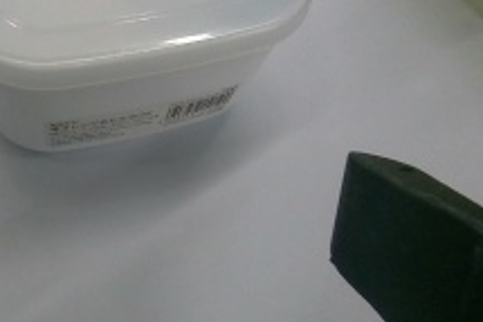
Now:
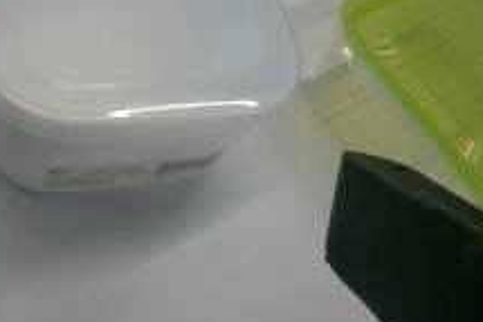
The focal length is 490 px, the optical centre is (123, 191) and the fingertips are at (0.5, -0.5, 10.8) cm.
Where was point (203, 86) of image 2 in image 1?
[204, 10]
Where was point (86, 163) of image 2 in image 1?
[87, 114]
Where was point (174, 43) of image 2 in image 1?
out of view
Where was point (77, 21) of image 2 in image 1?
out of view
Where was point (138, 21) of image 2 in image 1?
out of view
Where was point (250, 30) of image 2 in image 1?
out of view
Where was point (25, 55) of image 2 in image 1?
[1, 4]
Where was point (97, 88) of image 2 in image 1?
[84, 29]
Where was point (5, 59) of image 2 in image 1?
out of view
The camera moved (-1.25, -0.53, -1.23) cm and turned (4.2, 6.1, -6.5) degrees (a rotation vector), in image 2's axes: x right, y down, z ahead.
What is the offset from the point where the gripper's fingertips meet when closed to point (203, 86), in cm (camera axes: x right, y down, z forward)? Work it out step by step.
Same point in image 1: (204, 10)
Lens distortion: small
Corrected for the turn = (204, 10) rotated by (-4.2, -6.1, 6.5) degrees = (167, 59)
Parallax in x = 167 − 203 = -36 px
Pixels from centre = 167 − 123 = 44 px
Depth = (focal length × move right − pixels from centre × move ahead) / parallax = (490 × (-1.25) − 44 × (-1.23)) / (-36) = (-612.5 − (-54.12)) / (-36) = -558.38 / (-36) = 15.5 cm
Right of the camera = (x − centre x) × depth / focal length = (203 − 123) × 15.5 / 490 = 2.5 cm
Down from the camera = (y − centre y) × depth / focal length = (86 − 191) × 15.5 / 490 = -3.3 cm
From the fingertips = (right, down, depth) − fingertips = (2.5, -3.3, 15.5) − (0.5, -0.5, 10.8) = (2.0, -2.8, 4.7) cm
Between the fingers? no
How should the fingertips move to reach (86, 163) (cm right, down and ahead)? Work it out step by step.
Same point in image 1: (87, 114)
Lens distortion: small
Corrected for the turn = (87, 114) rotated by (-4.2, -6.1, 6.5) degrees = (42, 143)
Parallax in x = 42 − 86 = -44 px
Pixels from centre = 42 − 123 = -81 px
Depth = (focal length × move right − pixels from centre × move ahead) / parallax = (490 × (-1.25) − (-81) × (-1.23)) / (-44) = (-612.5 − 99.63) / (-44) = -712.13 / (-44) = 16.2 cm
Right of the camera = (x − centre x) × depth / focal length = (86 − 123) × 16.2 / 490 = -1.2 cm
Down from the camera = (y − centre y) × depth / focal length = (163 − 191) × 16.2 / 490 = -0.9 cm
From the fingertips = (right, down, depth) − fingertips = (-1.2, -0.9, 16.2) − (0.5, -0.5, 10.8) = (-1.7, -0.4, 5.4) cm
Between the fingers? no
